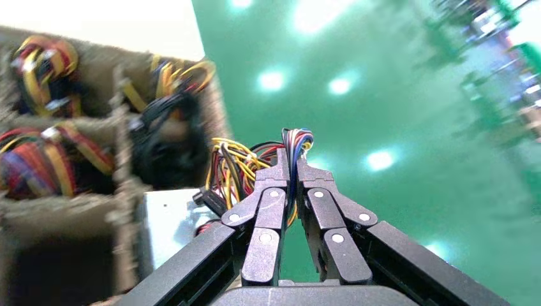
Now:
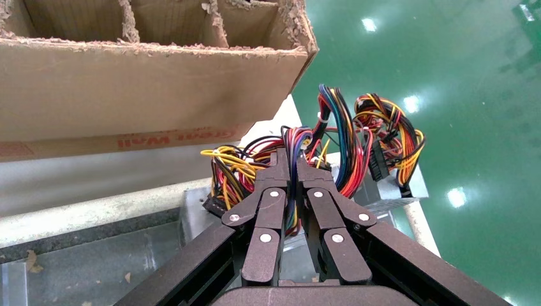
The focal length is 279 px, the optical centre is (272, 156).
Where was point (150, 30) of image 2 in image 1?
[38, 225]
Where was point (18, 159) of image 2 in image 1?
out of view
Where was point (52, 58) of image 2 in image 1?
out of view
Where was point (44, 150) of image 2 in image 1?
out of view
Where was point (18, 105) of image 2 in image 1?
out of view
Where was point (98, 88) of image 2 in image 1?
out of view
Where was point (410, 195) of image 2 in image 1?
out of view
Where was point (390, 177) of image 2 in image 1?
out of view
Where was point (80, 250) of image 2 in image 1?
out of view
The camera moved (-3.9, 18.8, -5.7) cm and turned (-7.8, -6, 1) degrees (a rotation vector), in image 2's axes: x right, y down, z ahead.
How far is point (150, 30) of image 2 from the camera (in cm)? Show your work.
In image 1: (38, 225)
Lens distortion: small
Corrected for the turn = (38, 225) rotated by (7.8, 6, -1) degrees = (89, 186)
Shift in y = 186 - 30 = 156 px
Pixels from centre = 186 - 156 = 30 px
Depth = (focal length · move down - pixels from centre · move ahead) / shift = (279 · 18.8 - 30 · (-5.7)) / 156 = (5245.2 - (-171)) / 156 = 5416.2 / 156 = 34.7 cm
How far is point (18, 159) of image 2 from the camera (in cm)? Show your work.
In image 1: out of view, so can't triangulate
Depth by eye ≈ 39.7 cm
